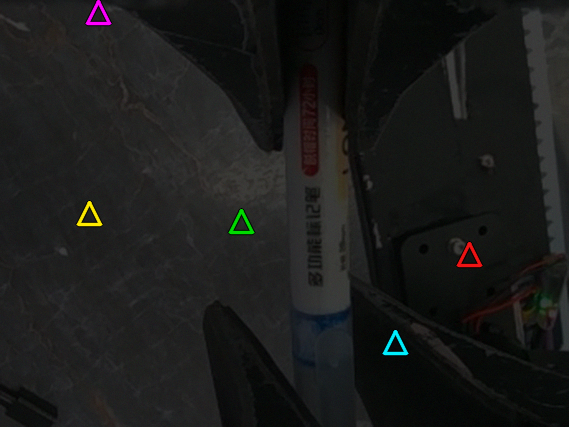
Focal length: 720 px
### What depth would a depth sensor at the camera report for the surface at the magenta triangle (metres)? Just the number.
0.346

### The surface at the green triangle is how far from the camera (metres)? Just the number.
0.388

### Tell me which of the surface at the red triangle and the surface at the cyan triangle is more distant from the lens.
surface at the red triangle

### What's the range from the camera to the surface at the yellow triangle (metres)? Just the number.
0.363

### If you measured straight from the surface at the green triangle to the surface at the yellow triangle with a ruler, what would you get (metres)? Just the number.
0.079

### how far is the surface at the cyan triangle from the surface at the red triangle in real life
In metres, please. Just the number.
0.289

